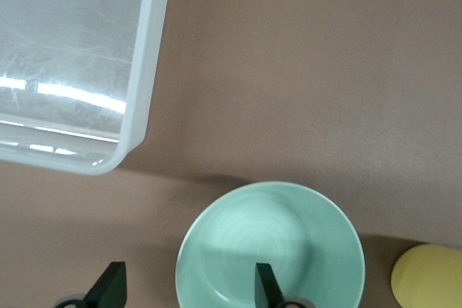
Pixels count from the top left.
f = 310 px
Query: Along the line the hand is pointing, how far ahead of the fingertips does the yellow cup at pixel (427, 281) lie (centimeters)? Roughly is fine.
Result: 4 centimeters.
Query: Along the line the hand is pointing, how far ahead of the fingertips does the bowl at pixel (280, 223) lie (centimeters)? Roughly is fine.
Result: 7 centimeters.
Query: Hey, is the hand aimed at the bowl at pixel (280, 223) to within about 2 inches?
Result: No.
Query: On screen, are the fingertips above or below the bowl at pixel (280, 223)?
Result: Below.
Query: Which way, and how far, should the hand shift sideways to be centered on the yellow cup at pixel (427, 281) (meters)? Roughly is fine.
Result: 0.16 meters to the right.
